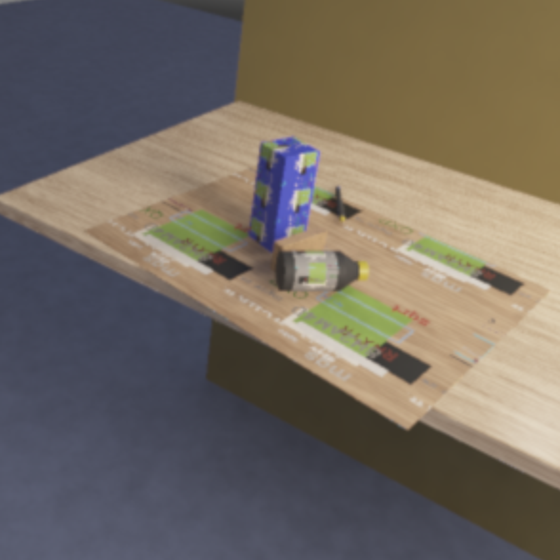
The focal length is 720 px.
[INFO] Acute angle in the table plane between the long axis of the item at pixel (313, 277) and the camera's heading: 73 deg
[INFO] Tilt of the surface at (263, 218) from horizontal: 90 deg
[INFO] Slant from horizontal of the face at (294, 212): 90 deg
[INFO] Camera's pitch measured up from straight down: 58 deg
